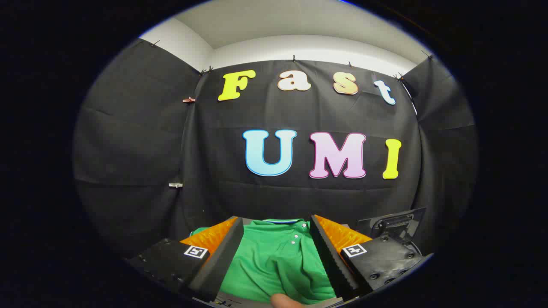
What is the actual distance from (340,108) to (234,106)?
0.84m

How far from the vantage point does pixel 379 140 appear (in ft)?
2.74

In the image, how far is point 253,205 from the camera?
0.98 m

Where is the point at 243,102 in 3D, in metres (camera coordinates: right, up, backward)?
(-0.282, 0.544, -1.047)

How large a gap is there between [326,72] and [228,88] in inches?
35.03

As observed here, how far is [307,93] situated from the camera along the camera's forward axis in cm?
96.0

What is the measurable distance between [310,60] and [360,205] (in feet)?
4.95

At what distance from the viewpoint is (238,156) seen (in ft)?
3.36

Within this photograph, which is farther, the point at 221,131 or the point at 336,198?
the point at 221,131

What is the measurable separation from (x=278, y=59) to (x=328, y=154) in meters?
1.15

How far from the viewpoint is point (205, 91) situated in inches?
44.13

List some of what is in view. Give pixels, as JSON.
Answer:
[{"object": "white-buttoned placket", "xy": [296, 237]}, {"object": "green polo shirt", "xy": [274, 261]}]

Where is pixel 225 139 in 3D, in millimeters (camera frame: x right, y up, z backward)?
(-418, 188, -1053)

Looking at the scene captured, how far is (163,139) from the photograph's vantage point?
88.7 centimetres

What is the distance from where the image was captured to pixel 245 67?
107.2cm

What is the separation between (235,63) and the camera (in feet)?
3.62
